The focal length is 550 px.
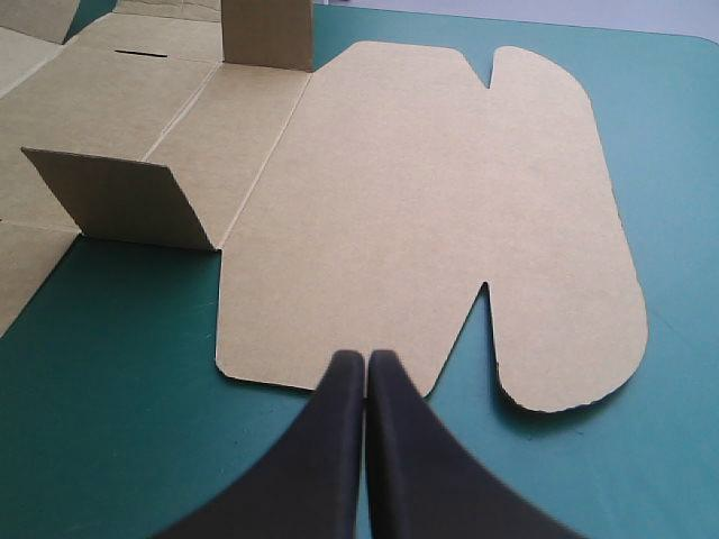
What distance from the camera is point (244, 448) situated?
0.905 ft

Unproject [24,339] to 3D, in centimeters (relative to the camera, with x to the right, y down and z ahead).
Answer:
(-18.9, 5.4, 31.7)

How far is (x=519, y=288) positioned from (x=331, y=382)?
0.283 meters

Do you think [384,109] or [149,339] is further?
[384,109]

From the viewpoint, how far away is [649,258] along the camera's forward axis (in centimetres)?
38.8

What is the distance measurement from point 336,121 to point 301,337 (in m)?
0.240

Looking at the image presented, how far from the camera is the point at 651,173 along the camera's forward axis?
1.518 feet

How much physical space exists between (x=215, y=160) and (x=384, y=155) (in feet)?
0.455

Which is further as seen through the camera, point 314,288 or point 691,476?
point 314,288

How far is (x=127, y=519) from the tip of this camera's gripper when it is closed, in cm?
18.8

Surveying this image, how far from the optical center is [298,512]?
0.063 m

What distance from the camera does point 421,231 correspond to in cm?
39.8

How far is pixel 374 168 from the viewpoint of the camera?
1.478ft

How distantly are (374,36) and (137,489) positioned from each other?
0.526 m

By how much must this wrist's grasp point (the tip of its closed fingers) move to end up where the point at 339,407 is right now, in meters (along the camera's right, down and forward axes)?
(-0.004, -0.005, -0.030)

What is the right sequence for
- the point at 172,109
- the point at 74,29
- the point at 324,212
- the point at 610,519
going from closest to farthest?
the point at 610,519 < the point at 324,212 < the point at 172,109 < the point at 74,29

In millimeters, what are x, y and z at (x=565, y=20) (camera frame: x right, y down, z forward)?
(258, -277, 696)

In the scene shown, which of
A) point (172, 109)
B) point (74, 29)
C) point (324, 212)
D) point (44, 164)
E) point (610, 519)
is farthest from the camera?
point (74, 29)

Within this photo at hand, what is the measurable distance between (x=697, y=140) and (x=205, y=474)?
488 millimetres

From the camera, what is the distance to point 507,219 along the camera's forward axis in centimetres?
41.1

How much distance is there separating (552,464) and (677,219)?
24.0 centimetres

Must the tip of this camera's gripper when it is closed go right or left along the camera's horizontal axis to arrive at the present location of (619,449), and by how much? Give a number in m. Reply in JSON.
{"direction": "right", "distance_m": 0.132}

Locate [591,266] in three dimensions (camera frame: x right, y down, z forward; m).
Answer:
(0.158, 0.016, 0.379)

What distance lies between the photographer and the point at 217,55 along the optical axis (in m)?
0.578

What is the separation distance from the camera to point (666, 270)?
0.382 m

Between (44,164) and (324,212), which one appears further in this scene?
(324,212)

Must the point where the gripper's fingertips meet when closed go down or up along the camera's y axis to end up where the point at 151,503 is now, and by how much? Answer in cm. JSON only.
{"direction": "down", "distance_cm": 8.6}
